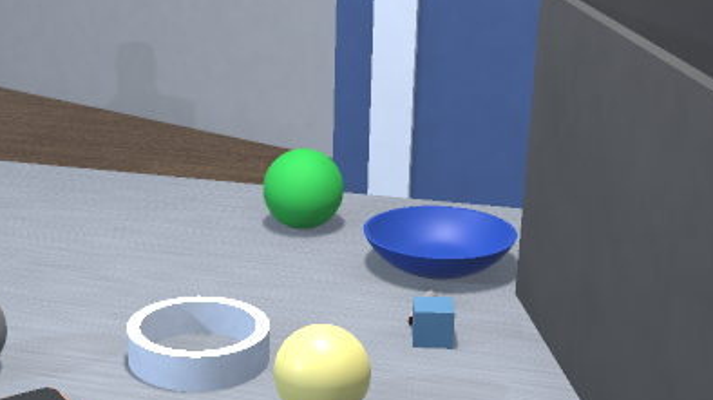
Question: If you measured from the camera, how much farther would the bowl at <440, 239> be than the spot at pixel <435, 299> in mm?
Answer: 157

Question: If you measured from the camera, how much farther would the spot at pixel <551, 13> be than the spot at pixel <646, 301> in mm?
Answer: 166

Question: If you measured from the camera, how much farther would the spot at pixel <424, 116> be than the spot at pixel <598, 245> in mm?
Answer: 1683

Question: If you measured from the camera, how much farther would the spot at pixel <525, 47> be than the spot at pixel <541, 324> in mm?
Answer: 1484

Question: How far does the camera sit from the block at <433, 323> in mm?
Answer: 796

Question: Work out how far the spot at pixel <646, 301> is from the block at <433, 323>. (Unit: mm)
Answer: 191

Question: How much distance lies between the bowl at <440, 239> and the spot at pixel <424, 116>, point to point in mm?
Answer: 1435

